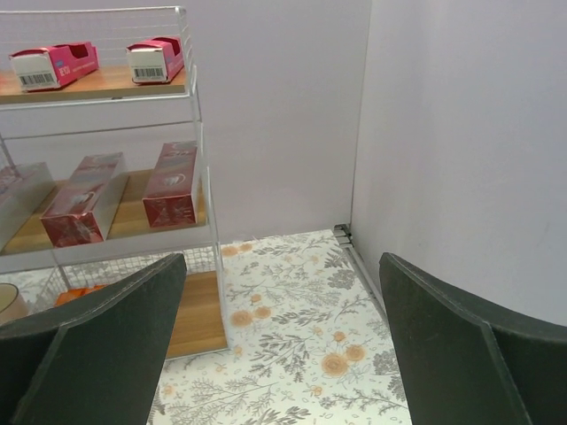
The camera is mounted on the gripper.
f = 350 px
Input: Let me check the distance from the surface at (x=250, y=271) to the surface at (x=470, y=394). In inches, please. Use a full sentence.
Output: Measured point to point, the surface at (x=250, y=271) and the surface at (x=470, y=394) are 26.4 inches apart.
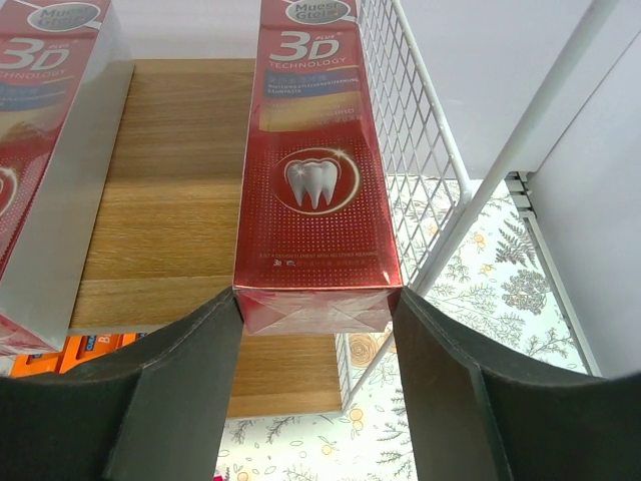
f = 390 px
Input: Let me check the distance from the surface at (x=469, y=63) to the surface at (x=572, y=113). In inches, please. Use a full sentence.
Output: Measured point to point, the surface at (x=469, y=63) and the surface at (x=572, y=113) are 6.6 inches apart.
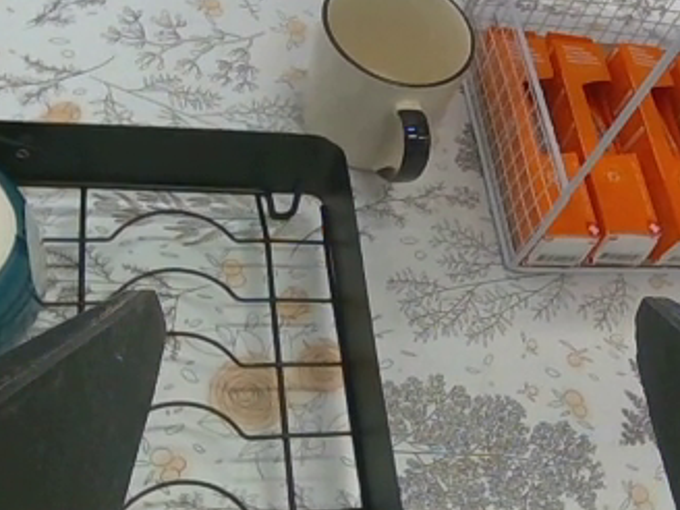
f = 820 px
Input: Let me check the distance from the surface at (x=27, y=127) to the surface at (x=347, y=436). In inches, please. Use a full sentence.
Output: Measured point to point, the surface at (x=27, y=127) and the surface at (x=347, y=436) are 8.4 inches apart.
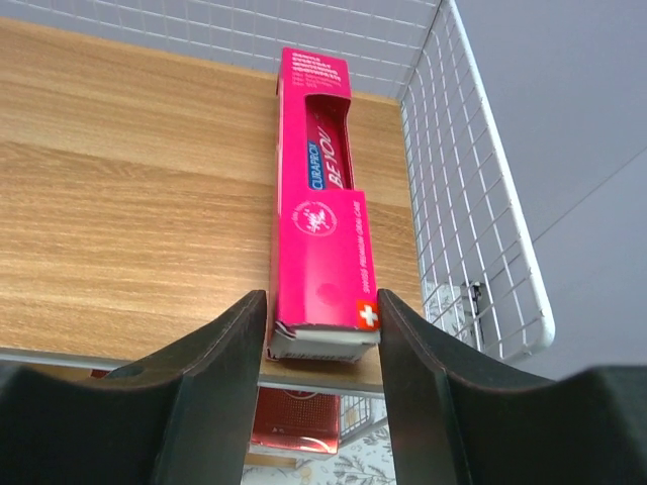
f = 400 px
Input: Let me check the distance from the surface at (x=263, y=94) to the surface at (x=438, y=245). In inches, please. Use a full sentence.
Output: Measured point to point, the surface at (x=263, y=94) and the surface at (x=438, y=245) are 5.5 inches apart.
